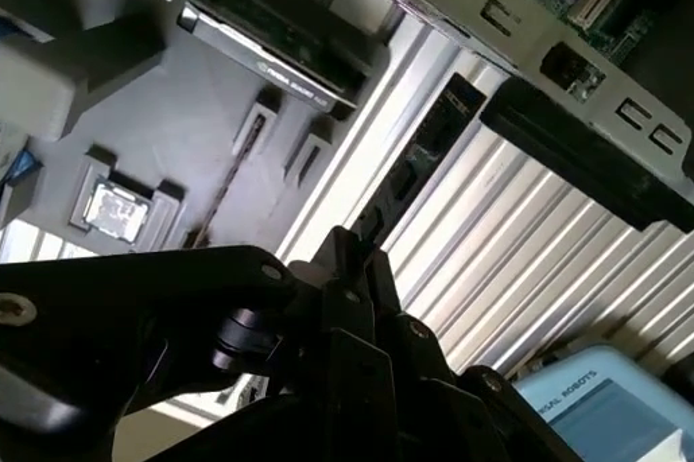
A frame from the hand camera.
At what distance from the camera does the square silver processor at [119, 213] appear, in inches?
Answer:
roughly 14 in
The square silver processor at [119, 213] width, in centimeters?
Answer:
roughly 4 cm
